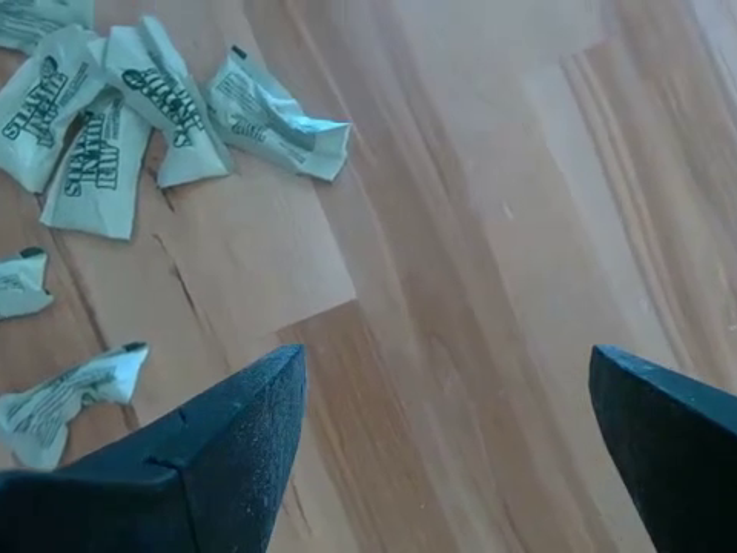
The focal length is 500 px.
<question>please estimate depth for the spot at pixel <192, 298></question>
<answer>I'd estimate 18.3 centimetres.</answer>
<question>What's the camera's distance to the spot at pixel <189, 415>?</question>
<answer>7.5 centimetres, roughly.</answer>
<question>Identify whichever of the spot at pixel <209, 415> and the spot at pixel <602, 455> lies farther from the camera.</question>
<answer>The spot at pixel <602, 455> is further away.</answer>
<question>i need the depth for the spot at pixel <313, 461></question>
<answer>I'd estimate 17.5 centimetres.</answer>
